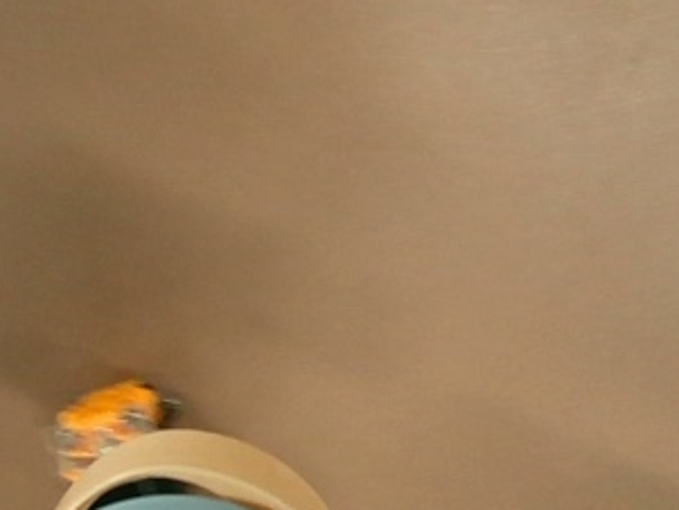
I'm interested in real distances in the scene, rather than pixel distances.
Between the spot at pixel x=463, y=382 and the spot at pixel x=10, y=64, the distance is 17.6 centimetres.
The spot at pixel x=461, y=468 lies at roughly 29.9 centimetres from the camera.
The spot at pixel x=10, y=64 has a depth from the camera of 26.0 centimetres.
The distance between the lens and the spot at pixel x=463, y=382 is 29.0 centimetres.
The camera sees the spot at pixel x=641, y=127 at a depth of 27.0 centimetres.
